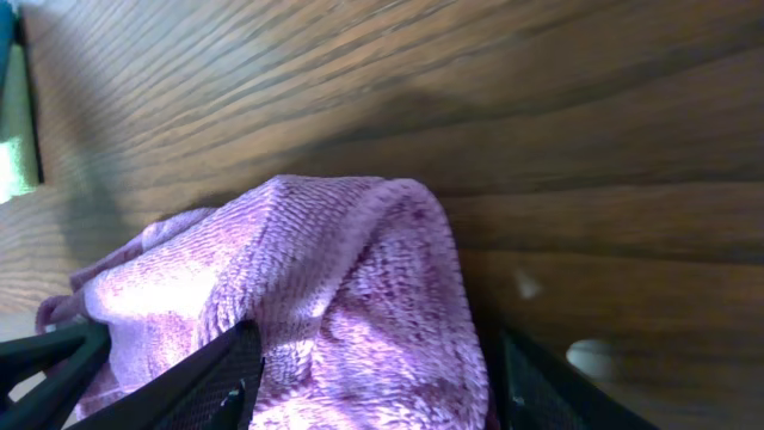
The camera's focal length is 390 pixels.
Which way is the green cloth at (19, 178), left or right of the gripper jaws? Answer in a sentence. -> The green cloth at (19, 178) is positioned to the gripper's left.
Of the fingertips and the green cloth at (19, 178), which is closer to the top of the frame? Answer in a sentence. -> The green cloth at (19, 178) is nearer the top of the frame than the fingertips.
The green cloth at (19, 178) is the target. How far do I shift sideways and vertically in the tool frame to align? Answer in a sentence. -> The sideways and vertical offset from the gripper's axis to the green cloth at (19, 178) is 11.1 inches to the left and 1.1 inches down.
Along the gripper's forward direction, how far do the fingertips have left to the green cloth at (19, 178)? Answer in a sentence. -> The approach-axis offset between the TCP and the green cloth at (19, 178) is 8.2 inches.
